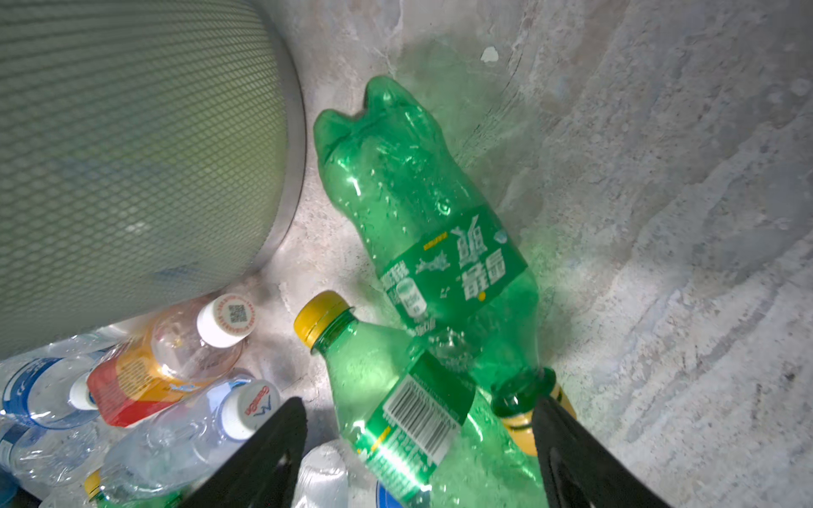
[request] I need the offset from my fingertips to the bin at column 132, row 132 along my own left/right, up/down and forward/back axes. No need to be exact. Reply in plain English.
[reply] 10 centimeters to the left, 8 centimeters up and 4 centimeters forward in the gripper frame.
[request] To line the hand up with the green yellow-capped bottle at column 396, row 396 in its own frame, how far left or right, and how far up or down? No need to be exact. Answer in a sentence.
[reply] Aligning the claw with the green yellow-capped bottle at column 396, row 396 in the tool frame takes 1 centimeter to the left and 2 centimeters down.
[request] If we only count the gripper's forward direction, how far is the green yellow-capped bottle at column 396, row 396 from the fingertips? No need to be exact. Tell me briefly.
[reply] 2 centimeters forward.
